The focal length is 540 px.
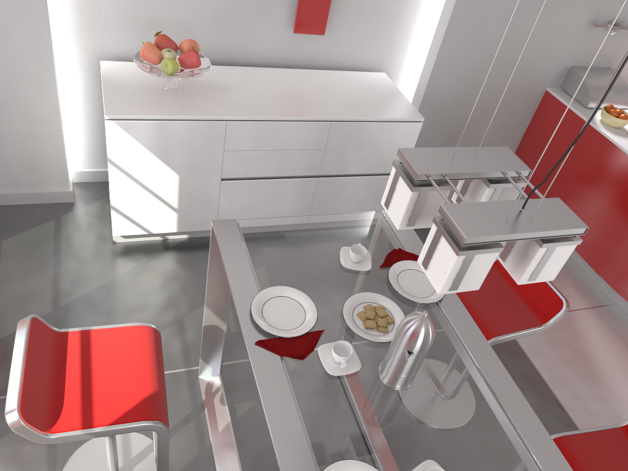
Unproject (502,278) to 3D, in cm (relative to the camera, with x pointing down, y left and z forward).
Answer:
(20, -86, 249)

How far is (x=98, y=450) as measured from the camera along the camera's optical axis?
2.29m

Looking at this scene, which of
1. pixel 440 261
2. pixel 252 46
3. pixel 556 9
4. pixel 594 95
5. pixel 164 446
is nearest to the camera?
pixel 440 261

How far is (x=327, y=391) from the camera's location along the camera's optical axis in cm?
155

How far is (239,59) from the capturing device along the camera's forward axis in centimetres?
339

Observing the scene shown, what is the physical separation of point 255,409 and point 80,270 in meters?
1.28

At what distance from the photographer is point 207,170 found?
304 centimetres

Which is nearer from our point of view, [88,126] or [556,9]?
[88,126]

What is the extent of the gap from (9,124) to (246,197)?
4.45 ft

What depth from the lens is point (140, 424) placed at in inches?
64.9

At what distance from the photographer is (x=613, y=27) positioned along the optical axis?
150 inches

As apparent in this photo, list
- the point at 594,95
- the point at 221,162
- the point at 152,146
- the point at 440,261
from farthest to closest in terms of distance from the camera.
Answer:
the point at 594,95 → the point at 221,162 → the point at 152,146 → the point at 440,261

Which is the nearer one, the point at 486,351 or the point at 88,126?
the point at 486,351

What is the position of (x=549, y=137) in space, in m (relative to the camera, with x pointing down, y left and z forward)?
(-0.74, -1.76, 4.07)

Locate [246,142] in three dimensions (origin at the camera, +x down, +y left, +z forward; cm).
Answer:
(-51, 37, 299)

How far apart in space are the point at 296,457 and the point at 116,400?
25.5 inches

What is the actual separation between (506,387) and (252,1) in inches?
100

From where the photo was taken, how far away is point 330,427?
147 cm

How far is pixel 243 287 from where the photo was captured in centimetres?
180

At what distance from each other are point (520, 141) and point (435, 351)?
311 cm

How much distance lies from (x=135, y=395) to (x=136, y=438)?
0.77 m

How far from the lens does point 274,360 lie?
1.60m

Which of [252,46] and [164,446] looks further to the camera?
[252,46]
